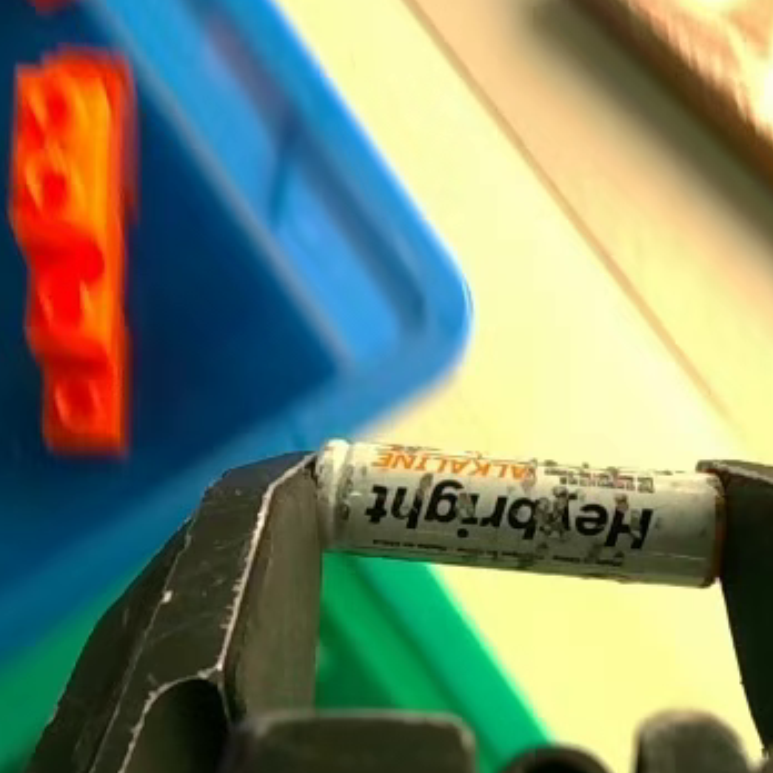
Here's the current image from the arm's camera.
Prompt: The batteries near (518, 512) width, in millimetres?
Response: Approx. 13 millimetres

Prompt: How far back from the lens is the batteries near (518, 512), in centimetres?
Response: Approx. 10.2 centimetres

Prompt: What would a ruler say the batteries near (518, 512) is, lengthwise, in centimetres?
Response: Approx. 4.7 centimetres

